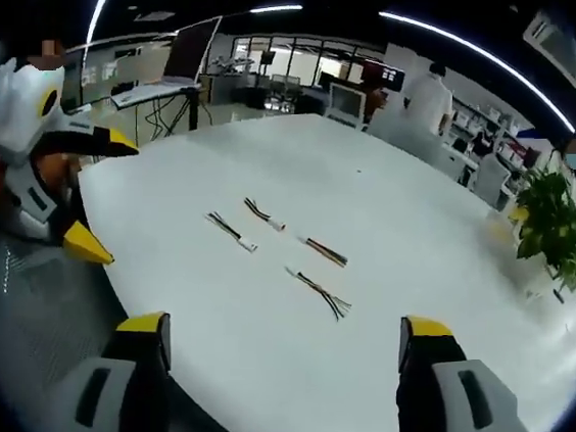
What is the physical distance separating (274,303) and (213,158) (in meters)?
0.375

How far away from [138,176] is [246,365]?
1.348 ft

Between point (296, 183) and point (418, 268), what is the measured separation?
287 mm

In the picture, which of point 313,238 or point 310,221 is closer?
point 313,238

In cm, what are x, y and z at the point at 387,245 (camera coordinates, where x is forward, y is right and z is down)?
(34.0, 17.1, 4.9)

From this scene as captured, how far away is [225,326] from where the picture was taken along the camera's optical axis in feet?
0.623

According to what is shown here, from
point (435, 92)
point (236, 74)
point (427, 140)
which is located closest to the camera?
point (427, 140)

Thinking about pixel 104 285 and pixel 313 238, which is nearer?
pixel 104 285

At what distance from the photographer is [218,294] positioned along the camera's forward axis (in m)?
0.217

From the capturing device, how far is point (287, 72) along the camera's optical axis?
5.060 meters

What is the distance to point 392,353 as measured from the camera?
18.7cm

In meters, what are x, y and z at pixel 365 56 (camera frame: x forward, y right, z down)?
(4.382, 2.119, -4.323)

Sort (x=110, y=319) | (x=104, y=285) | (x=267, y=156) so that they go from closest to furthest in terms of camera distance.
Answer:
(x=110, y=319), (x=104, y=285), (x=267, y=156)

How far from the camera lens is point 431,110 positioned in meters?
1.731

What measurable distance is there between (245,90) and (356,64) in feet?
10.130

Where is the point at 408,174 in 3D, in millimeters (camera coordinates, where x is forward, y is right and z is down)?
(676, 429, -152)

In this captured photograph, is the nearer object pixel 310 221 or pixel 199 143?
pixel 310 221

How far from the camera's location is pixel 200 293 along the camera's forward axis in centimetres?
21.3

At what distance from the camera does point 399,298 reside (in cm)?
25.3

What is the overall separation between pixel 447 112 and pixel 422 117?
37.7 cm

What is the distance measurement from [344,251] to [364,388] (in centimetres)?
19.5

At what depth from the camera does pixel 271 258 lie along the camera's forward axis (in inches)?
10.78

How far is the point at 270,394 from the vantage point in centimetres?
14.3
